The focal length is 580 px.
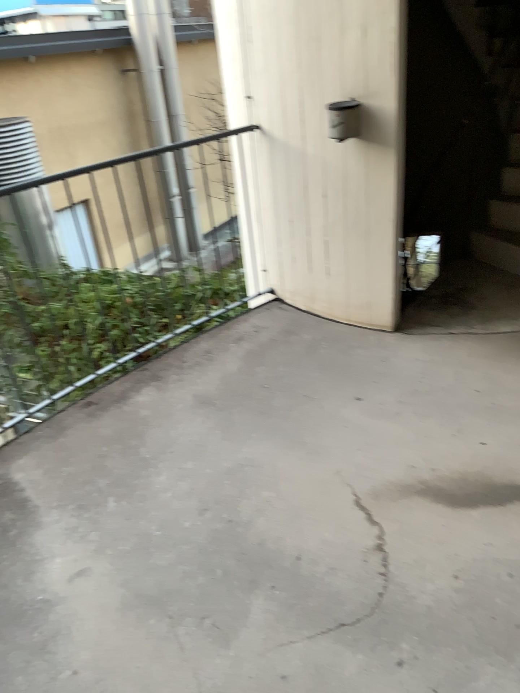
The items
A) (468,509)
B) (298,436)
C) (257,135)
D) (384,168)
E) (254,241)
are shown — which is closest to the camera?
(468,509)

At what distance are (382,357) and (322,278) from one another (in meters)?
0.60

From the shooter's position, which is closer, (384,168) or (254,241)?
(384,168)

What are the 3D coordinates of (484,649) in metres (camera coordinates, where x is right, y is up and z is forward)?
(0.59, -0.81, 1.50)

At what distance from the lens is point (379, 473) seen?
84.1 inches

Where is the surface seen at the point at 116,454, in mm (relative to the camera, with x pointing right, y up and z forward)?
(-581, -473, 2361)

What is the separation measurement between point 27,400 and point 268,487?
1.23 metres

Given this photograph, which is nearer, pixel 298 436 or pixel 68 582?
pixel 68 582

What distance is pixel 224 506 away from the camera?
2053mm

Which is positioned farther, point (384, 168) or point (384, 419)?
point (384, 168)

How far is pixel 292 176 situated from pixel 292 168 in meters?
0.04

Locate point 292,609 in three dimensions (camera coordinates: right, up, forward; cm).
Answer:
(10, -78, 166)

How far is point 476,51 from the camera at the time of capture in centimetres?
391

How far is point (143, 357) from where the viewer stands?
10.1 ft

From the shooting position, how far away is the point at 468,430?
230cm

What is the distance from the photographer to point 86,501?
84.0 inches

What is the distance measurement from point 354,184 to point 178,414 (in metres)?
1.40

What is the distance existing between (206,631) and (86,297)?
5.69 ft

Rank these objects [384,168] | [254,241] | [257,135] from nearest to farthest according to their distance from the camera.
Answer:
1. [384,168]
2. [257,135]
3. [254,241]

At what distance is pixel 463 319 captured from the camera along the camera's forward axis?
3154 millimetres

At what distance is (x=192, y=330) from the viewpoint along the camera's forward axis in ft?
10.7

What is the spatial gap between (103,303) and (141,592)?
1549mm

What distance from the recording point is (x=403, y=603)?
1.64 m
